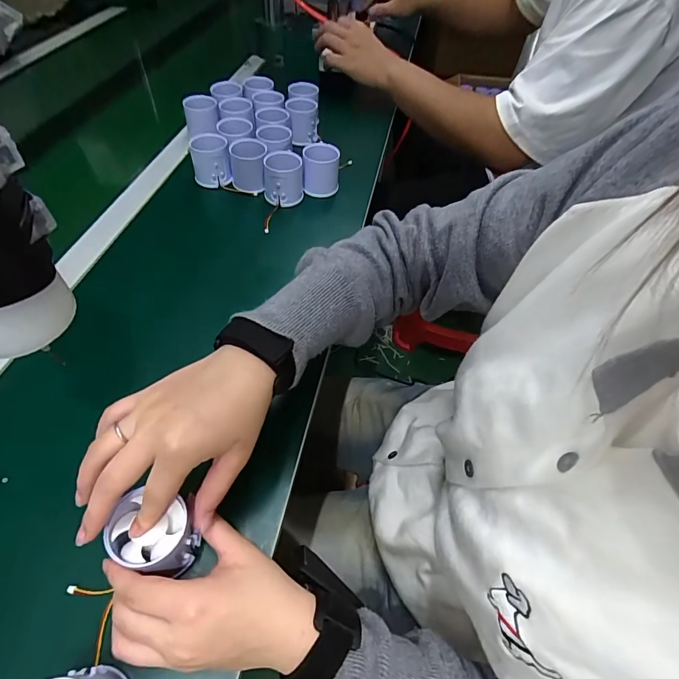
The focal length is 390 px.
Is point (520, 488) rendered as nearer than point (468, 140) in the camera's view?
Yes

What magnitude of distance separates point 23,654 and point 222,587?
0.480 feet

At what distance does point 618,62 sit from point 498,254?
19.07 inches

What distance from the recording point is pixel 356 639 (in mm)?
248

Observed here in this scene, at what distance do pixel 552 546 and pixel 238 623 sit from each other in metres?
0.182

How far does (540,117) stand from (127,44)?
92.4cm

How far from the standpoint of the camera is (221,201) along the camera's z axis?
1.839ft

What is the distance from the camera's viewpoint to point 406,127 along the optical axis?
0.936 m

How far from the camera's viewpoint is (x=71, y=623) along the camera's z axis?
251 mm

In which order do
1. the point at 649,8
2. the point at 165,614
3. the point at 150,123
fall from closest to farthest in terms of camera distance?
the point at 165,614 < the point at 649,8 < the point at 150,123

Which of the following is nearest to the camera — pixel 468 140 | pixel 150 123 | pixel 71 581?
pixel 71 581

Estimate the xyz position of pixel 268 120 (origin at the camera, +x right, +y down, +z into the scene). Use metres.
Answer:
(-0.109, -0.329, 0.600)

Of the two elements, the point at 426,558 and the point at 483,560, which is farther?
the point at 426,558

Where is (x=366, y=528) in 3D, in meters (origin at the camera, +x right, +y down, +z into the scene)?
(0.034, 0.244, 0.493)

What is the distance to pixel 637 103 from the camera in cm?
63.4

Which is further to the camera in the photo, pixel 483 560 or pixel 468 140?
pixel 468 140

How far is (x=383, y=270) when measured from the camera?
333 millimetres

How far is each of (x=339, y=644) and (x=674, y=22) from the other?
0.796 m

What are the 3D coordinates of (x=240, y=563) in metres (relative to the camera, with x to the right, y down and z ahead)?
(-0.065, 0.147, 0.246)

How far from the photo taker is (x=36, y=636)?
0.244 meters

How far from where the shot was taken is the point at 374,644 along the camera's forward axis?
25.2 cm

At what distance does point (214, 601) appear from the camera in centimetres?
22.0

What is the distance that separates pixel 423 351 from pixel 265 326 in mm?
1144
